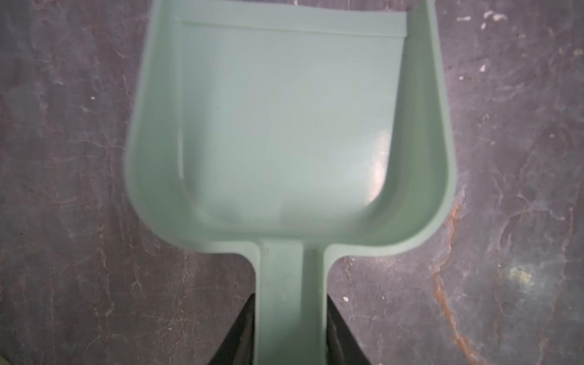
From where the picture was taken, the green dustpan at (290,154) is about 12.5 cm away.
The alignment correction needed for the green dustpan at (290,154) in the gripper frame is 0.2 cm to the right and 4.8 cm up.
